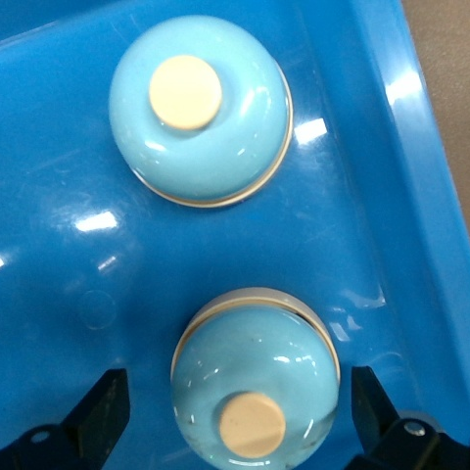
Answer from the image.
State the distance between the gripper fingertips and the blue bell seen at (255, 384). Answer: About 0.052 m.
